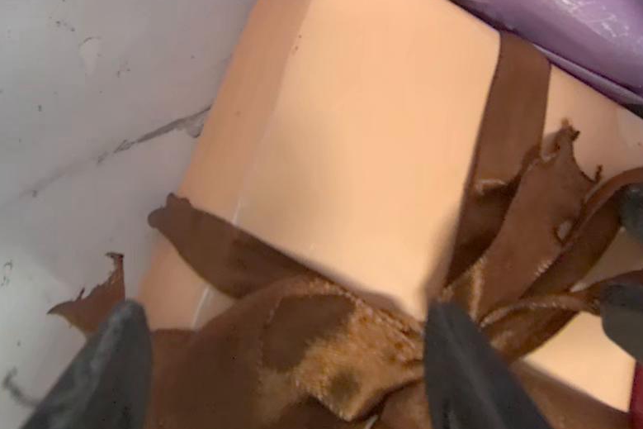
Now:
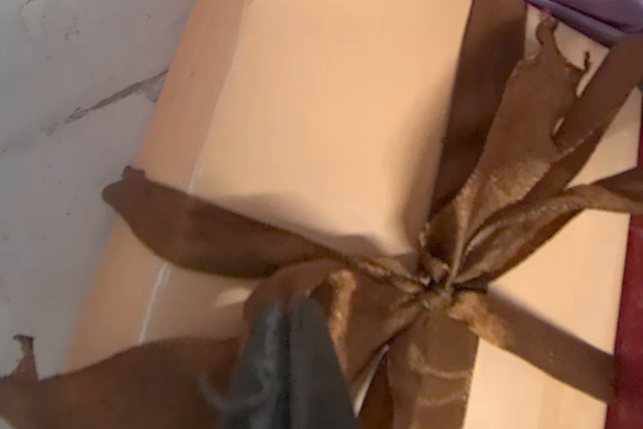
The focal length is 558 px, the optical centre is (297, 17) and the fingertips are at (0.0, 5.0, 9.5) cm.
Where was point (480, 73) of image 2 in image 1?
[505, 127]
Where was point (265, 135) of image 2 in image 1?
[303, 176]
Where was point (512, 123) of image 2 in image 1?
[525, 215]
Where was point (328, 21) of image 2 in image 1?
[366, 73]
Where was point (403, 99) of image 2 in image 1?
[432, 154]
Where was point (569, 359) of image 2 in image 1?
[582, 421]
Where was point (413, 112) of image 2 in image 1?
[441, 168]
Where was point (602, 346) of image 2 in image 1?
[616, 404]
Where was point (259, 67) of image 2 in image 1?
[300, 114]
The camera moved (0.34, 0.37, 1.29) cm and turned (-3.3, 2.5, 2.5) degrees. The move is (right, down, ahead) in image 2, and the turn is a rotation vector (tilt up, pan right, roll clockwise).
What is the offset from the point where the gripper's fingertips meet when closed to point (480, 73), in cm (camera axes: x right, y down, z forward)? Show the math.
Same point in image 1: (505, 127)
Lens distortion: small, but non-square pixels can throw off triangulation
Estimated depth: about 14.2 cm
Right of the camera = (x - centre x) * depth / focal length = (480 - 297) * 14.2 / 558 = 4.7 cm
Down from the camera = (y - centre y) * depth / focal length = (73 - 17) * 14.2 / 558 = 1.4 cm
Offset = (right, down, depth) - fingertips = (4.7, 1.4, 14.2) - (0.0, 5.0, 9.5) = (4.7, -3.6, 4.7) cm
Between the fingers? no
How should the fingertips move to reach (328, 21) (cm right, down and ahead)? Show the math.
Same point in image 1: (366, 73)
Lens distortion: small, but non-square pixels can throw off triangulation
Estimated depth: about 12.7 cm
Right of the camera = (x - centre x) * depth / focal length = (328 - 297) * 12.7 / 558 = 0.7 cm
Down from the camera = (y - centre y) * depth / focal length = (21 - 17) * 12.7 / 558 = 0.1 cm
Offset = (right, down, depth) - fingertips = (0.7, 0.1, 12.7) - (0.0, 5.0, 9.5) = (0.7, -4.9, 3.2) cm
Between the fingers? no
